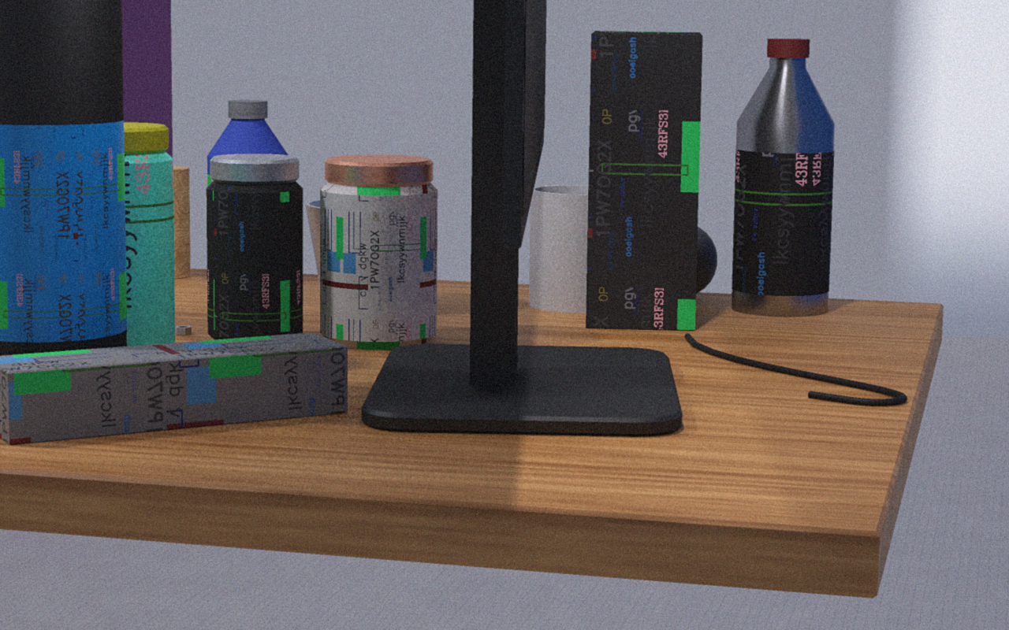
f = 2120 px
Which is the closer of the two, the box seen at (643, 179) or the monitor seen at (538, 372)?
The monitor.

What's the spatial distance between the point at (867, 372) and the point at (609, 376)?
0.6 ft.

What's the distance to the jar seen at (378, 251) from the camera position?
4.4 ft.

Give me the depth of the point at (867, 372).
4.2 ft.

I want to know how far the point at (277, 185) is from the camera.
4.4 ft.

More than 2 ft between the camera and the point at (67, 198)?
Yes.

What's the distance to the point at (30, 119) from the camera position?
3.6 ft.

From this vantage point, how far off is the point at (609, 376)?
4.0 ft.

